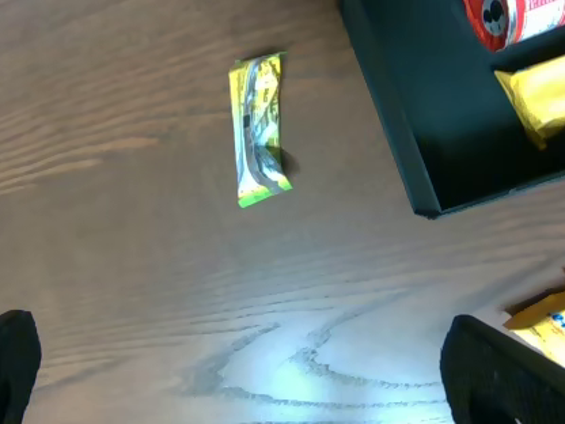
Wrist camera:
- If the gripper moves 60 cm in the direction it points, is it still short of the green-yellow sachet near column 261, row 132, or not? Return a boolean.
- False
- Check: the green-yellow sachet near column 261, row 132 lies to the left of the end effector? Return a boolean.
- False
